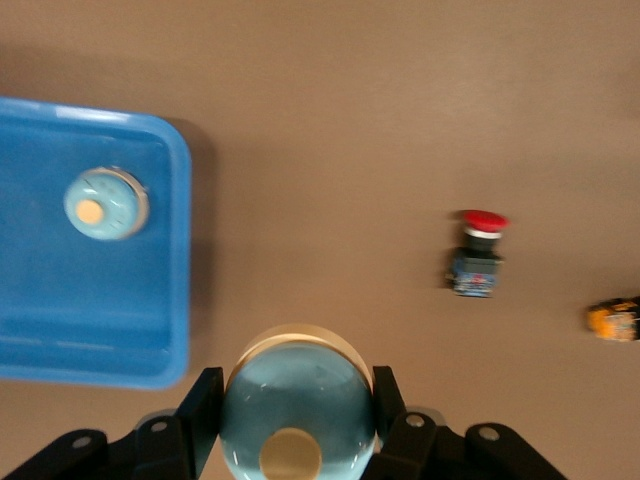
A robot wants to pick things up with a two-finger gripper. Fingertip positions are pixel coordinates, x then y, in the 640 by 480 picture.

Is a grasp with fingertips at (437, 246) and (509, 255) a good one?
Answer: Yes

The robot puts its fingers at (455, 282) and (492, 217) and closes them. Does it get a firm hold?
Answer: No

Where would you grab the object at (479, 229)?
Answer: [[444, 248], [502, 253]]

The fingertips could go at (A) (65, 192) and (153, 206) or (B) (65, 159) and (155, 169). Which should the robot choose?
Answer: A

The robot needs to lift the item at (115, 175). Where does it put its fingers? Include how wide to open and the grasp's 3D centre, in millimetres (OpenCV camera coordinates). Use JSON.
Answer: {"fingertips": [[87, 159], [133, 245]], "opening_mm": 84, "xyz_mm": [-189, -34, 344]}

